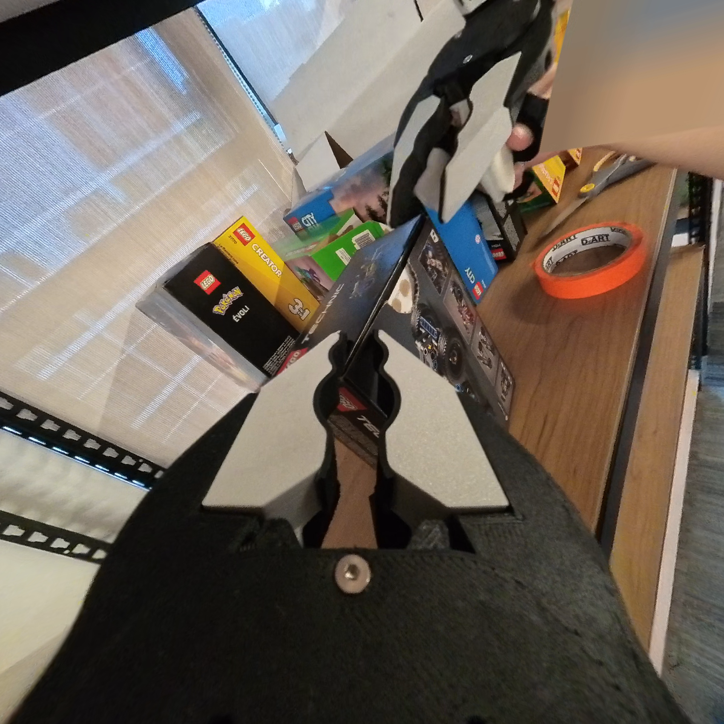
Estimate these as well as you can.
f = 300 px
From this vantage point, how far off is the point at (426, 280)?
Roughly 19.4 centimetres.

Quick one: depth of the point at (192, 19)?
Roughly 55.2 centimetres from the viewpoint.

The point at (690, 578) and the point at (511, 329): which is further from the camera?
The point at (690, 578) is the farther one.

Could you tell me how far apart the point at (690, 578) and the point at (511, 329) really are?
About 119.0 centimetres.

How far is the point at (183, 339) from me, looking through this camera?
Looks like 53.4 centimetres.

What's the length of the vector from the point at (349, 26) to the point at (65, 338)?
Roughly 68.1 centimetres.

